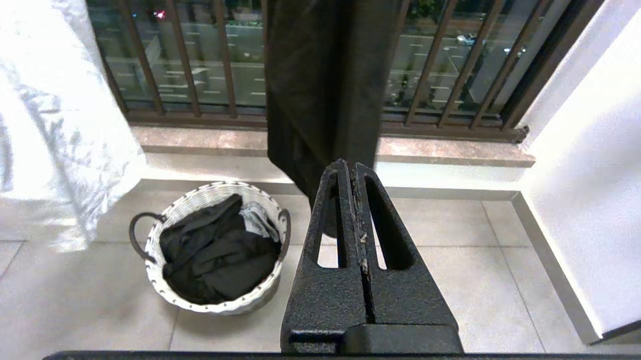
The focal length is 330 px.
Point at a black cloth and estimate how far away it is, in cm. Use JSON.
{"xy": [221, 258], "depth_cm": 83.9}
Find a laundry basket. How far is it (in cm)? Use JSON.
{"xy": [210, 194], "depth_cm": 96.1}
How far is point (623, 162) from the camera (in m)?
0.86
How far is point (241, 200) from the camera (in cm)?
97.8
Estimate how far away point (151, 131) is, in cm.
115.1
